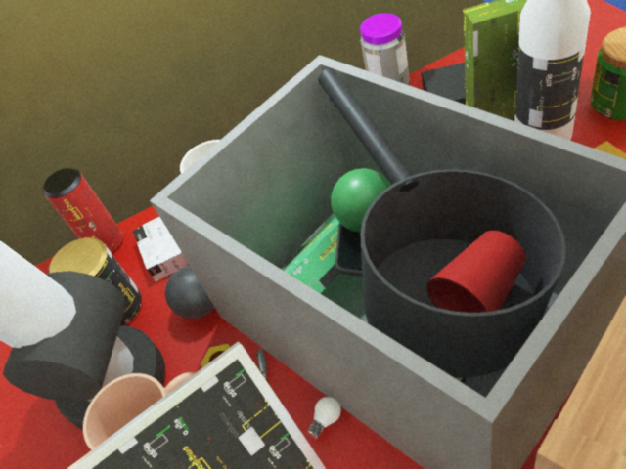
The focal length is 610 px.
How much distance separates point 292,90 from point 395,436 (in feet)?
1.239

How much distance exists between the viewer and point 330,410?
635 millimetres

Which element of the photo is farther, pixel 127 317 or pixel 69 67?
pixel 69 67

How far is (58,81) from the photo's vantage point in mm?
1022

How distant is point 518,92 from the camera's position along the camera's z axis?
2.601 feet

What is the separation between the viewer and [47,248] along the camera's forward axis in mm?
1224

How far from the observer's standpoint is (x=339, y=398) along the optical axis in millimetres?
639

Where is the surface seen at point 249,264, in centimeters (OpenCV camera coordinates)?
(-5.4, 2.6, 52.6)

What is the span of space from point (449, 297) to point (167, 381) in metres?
0.357

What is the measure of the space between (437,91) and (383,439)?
1.728 feet

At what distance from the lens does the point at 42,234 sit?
3.927 feet

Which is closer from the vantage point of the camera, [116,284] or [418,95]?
[418,95]

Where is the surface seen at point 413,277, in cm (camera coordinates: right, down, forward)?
(10.0, 4.2, 60.9)

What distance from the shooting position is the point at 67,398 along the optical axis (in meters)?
0.649

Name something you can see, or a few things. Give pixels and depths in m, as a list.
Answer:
- pot (431,238): 0.641 m
- box (158,249): 0.826 m
- cup (478,276): 0.524 m
- ball (356,195): 0.610 m

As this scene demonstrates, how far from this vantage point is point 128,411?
65.8 cm

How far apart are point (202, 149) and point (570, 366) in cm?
54.2

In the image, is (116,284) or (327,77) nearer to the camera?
(327,77)
